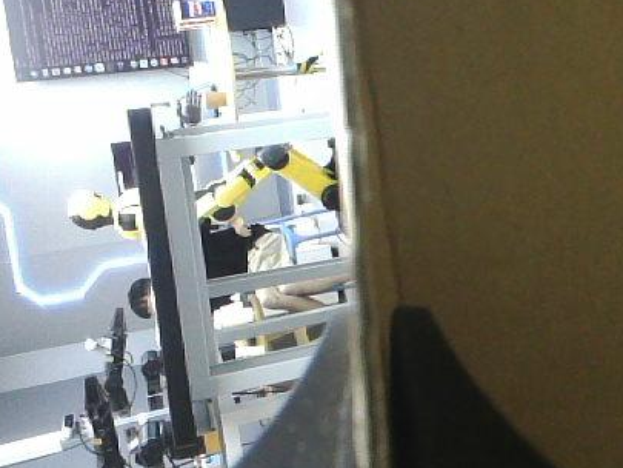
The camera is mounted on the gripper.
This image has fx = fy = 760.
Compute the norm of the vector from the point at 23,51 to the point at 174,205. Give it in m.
roughly 3.38 meters
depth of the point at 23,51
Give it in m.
roughly 4.66 meters
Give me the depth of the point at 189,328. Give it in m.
roughly 1.84 meters
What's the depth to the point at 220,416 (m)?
roughly 1.96 meters
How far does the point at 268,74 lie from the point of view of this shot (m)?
roughly 4.47 meters
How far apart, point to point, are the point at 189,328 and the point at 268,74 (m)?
roughly 2.88 meters
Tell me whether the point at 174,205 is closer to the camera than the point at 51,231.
yes
